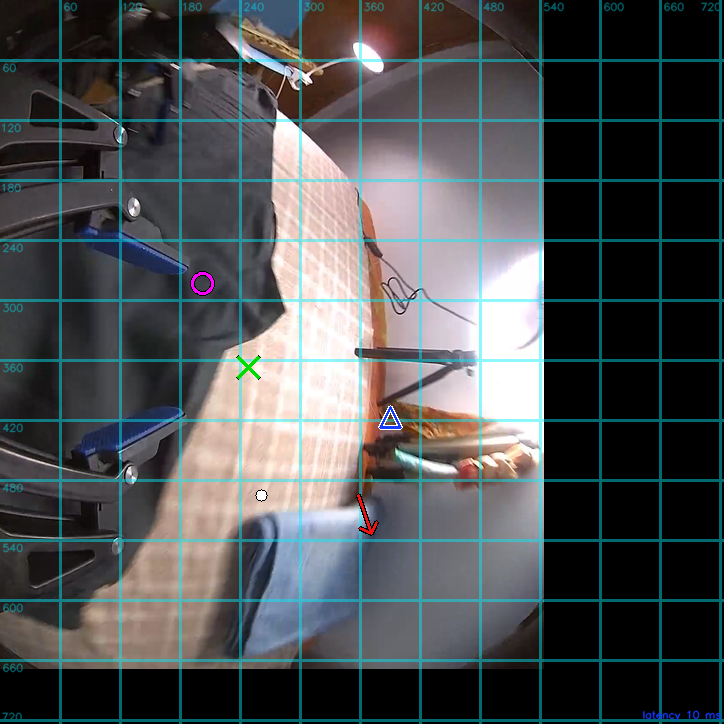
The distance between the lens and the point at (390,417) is 43.5 centimetres.
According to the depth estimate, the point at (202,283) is 22.4 centimetres from the camera.
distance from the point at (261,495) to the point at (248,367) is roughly 13.9 centimetres
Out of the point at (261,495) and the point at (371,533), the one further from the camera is the point at (371,533).
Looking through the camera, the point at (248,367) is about 26.0 centimetres away.
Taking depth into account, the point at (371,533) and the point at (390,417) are 21.3 centimetres apart.
